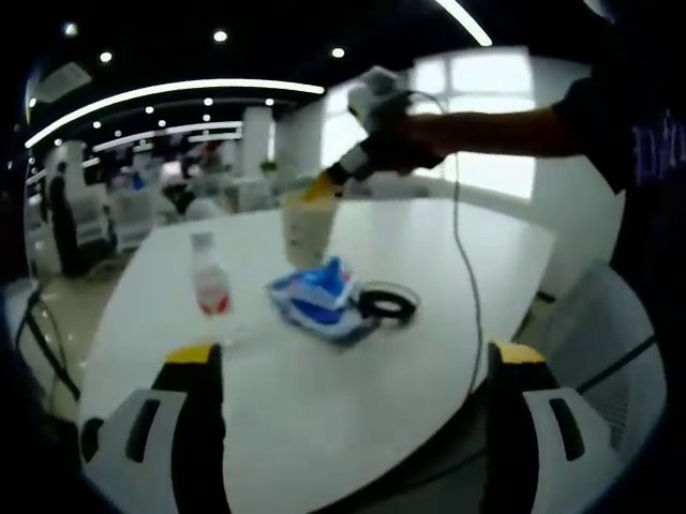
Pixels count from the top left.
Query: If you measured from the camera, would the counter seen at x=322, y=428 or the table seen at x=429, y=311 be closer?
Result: counter
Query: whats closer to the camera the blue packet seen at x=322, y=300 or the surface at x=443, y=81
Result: blue packet seen at x=322, y=300
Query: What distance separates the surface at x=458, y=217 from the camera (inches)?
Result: 50
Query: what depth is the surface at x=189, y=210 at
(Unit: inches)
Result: 78
